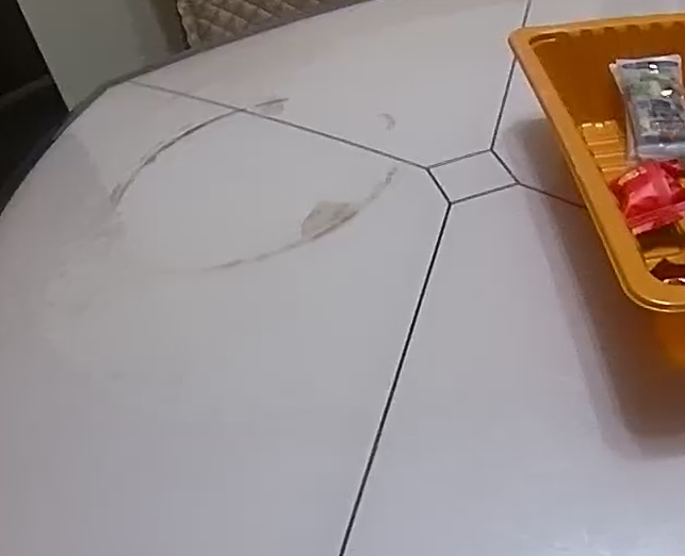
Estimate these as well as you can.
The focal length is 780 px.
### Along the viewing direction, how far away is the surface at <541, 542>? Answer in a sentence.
From the viewpoint of this photo, the surface at <541, 542> is 29.5 centimeters away.

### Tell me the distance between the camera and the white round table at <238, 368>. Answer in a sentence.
The distance between the lens and the white round table at <238, 368> is 41.0 centimeters.

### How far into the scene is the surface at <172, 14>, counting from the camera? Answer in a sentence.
The surface at <172, 14> appears at a camera distance of 155.7 centimeters.

